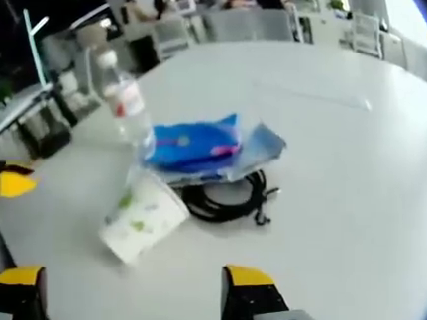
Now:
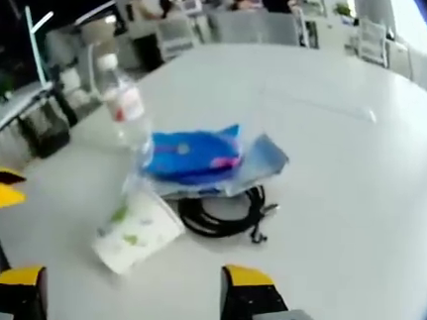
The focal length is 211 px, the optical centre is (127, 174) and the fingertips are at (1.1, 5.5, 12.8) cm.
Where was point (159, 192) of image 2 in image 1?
[163, 180]
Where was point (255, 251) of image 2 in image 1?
[258, 234]
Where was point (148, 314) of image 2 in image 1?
[156, 301]
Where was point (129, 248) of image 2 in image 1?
[136, 234]
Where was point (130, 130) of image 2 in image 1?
[130, 125]
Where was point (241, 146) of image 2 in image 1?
[239, 134]
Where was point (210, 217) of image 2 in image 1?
[213, 203]
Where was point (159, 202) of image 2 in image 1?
[163, 188]
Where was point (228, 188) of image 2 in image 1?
[229, 174]
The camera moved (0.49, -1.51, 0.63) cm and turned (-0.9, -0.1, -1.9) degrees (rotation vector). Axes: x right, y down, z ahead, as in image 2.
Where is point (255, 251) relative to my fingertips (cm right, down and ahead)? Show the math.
In image 1: (258, 234)
Lens distortion: too large to triangulate
Estimated depth ≈ 17.4 cm
Right of the camera ≈ 12.9 cm
Down from the camera ≈ 7.7 cm
Offset = (right, down, depth) - fingertips = (12.9, 7.7, 17.4) - (1.1, 5.5, 12.8) = (11.8, 2.2, 4.6) cm
Would closing now pinch that exact spot? no
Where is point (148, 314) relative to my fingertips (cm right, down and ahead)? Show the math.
In image 1: (156, 301)
Lens distortion: too large to triangulate
Estimated depth ≈ 17.0 cm
Right of the camera ≈ 2.0 cm
Down from the camera ≈ 13.5 cm
Offset = (right, down, depth) - fingertips = (2.0, 13.5, 17.0) - (1.1, 5.5, 12.8) = (0.9, 8.0, 4.2) cm
Would closing now pinch that exact spot? no
